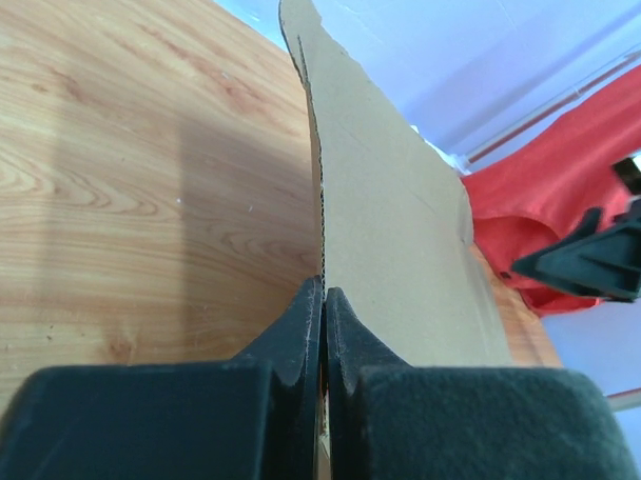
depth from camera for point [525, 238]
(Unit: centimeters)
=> Around 67.8 centimeters
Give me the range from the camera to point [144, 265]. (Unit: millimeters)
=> Around 238 millimeters
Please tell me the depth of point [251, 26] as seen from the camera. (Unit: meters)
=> Around 0.511 meters
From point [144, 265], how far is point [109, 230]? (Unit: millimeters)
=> Around 28 millimeters
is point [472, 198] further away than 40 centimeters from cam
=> Yes
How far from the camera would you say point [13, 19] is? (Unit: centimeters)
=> Around 26.0 centimeters
